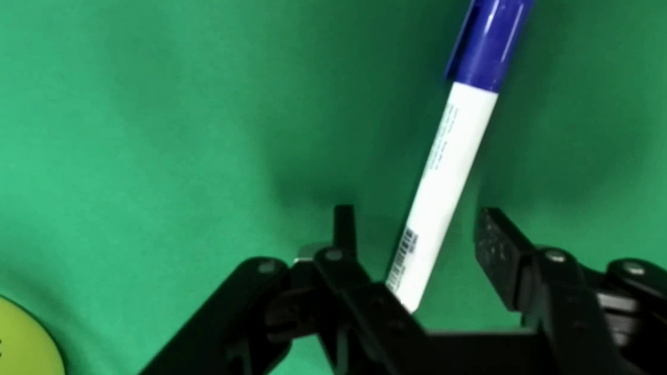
Going by depth from the camera, is the cup at (x=22, y=335) the nearer one relative to the spot at pixel (x=654, y=292)?
no
How much distance separates the camera from the spot at pixel (x=119, y=206)? [centimeters]
16.8 centimetres
What's the camera depth reading for the marker at (x=449, y=175)? [centimeters]
15.7 centimetres
Which is more close to camera, the spot at pixel (x=609, y=358) or the spot at pixel (x=379, y=209)?
the spot at pixel (x=609, y=358)
Looking at this photo, what's the depth of the spot at pixel (x=331, y=116)? [centimeters]
16.2 centimetres
Find the depth of the spot at pixel (x=558, y=124). [centimeters]
16.7 centimetres
How far is the spot at pixel (x=616, y=248) from me, looking through this camera? [centimeters]
18.7 centimetres
